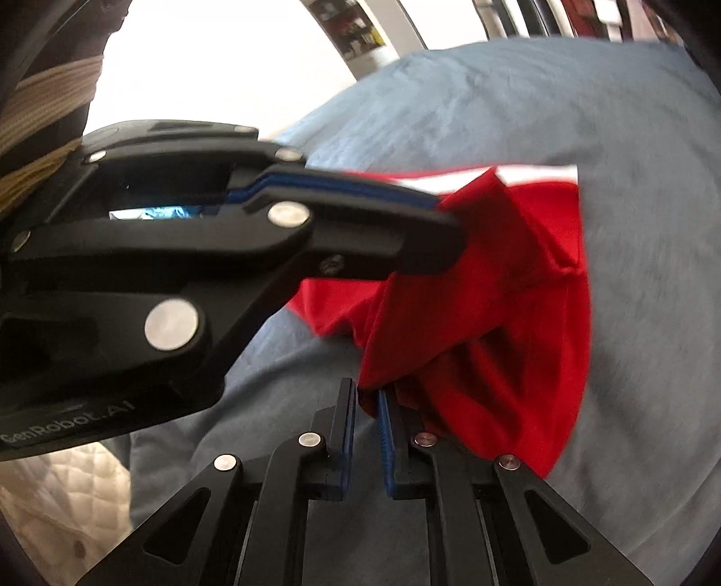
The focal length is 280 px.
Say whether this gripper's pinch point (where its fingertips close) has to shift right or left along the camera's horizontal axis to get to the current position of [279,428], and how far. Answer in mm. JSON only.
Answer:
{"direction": "left", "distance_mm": 52}

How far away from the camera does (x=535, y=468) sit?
0.083 metres

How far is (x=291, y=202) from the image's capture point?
52 mm

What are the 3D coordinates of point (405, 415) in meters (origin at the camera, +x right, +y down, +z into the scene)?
(0.014, 0.037, 0.090)

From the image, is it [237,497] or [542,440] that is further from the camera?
[542,440]

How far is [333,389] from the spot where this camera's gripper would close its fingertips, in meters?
0.030

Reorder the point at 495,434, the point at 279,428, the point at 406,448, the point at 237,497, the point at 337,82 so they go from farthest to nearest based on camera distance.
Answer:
the point at 337,82 > the point at 279,428 > the point at 495,434 > the point at 406,448 > the point at 237,497

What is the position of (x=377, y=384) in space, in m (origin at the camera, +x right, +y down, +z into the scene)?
(0.005, 0.029, 0.104)

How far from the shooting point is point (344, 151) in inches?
14.65

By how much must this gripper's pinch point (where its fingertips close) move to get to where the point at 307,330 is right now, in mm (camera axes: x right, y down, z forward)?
(-41, -22, 57)

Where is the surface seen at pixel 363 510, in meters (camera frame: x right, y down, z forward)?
(-0.001, 0.093, 0.104)

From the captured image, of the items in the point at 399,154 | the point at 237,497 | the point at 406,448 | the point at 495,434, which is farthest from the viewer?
the point at 399,154

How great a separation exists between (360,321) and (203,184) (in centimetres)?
11.1

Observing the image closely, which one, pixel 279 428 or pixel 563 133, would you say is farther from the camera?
pixel 563 133

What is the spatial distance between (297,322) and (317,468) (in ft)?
0.455

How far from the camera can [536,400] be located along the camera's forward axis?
3.76 inches

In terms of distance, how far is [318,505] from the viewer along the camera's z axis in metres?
0.113

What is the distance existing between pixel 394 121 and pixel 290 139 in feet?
1.459

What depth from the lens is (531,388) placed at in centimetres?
9.9

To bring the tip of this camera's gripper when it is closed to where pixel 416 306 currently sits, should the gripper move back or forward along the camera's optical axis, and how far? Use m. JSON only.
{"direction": "back", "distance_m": 0.042}

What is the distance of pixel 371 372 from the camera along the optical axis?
0.101 m

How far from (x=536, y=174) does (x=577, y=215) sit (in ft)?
0.147

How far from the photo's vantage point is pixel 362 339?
0.500 feet

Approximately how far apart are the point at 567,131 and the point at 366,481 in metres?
0.337

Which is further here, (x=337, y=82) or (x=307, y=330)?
(x=337, y=82)

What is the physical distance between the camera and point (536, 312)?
114mm

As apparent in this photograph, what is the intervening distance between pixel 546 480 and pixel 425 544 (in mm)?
57
